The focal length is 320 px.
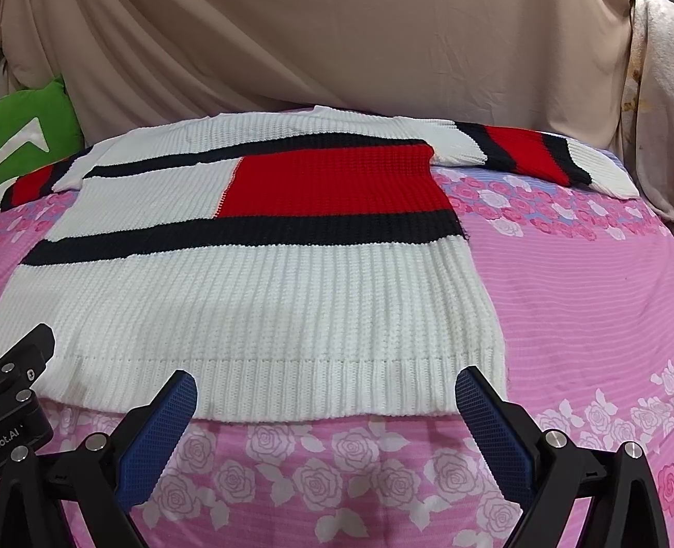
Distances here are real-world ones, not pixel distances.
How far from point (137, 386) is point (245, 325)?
0.238 feet

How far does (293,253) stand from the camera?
0.749 ft

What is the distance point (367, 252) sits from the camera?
23.1cm

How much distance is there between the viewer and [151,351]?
0.514ft

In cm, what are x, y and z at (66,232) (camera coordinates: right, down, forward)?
(-29.1, -4.7, 24.9)

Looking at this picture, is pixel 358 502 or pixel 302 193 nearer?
pixel 358 502

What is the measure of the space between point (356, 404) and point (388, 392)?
1.7cm

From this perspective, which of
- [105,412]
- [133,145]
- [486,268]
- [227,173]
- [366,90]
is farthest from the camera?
[366,90]

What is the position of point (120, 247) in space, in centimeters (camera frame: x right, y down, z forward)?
(-18.8, -2.4, 23.1)

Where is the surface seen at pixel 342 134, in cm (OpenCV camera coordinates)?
(0.9, -19.3, 41.1)

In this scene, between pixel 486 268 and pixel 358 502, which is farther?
pixel 486 268

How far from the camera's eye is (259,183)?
0.313 meters

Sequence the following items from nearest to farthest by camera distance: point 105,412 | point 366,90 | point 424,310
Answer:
point 105,412 < point 424,310 < point 366,90

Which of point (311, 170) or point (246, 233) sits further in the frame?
point (311, 170)

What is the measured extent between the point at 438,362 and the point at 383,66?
476 mm

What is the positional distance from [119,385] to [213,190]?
225mm

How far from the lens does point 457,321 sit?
0.178 meters

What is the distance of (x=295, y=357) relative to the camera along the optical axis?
0.163 metres

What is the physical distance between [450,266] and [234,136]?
1.145 feet

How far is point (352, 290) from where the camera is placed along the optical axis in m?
0.200

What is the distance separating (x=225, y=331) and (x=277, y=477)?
87mm

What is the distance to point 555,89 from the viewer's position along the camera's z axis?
1.347ft

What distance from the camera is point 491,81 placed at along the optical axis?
434 mm
